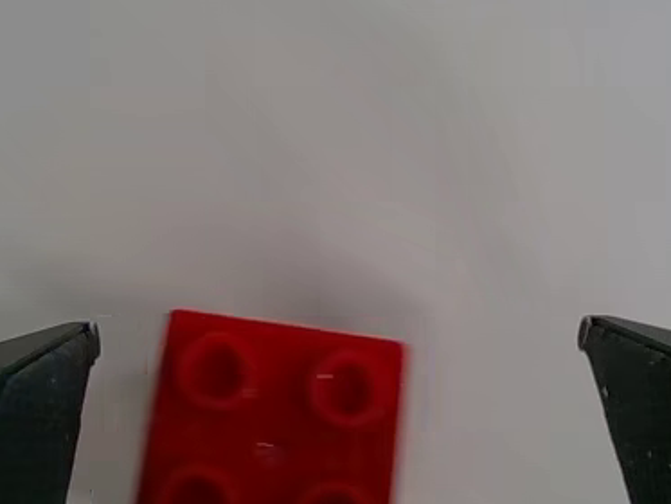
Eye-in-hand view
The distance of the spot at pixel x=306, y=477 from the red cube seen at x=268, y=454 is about 6 mm.
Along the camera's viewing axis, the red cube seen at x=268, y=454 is 91 mm out.
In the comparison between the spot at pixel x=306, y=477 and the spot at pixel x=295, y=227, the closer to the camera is the spot at pixel x=306, y=477.
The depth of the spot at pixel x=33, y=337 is 86 mm.
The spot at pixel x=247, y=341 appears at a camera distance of 95 mm.
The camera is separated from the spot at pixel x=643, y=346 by 87 mm.
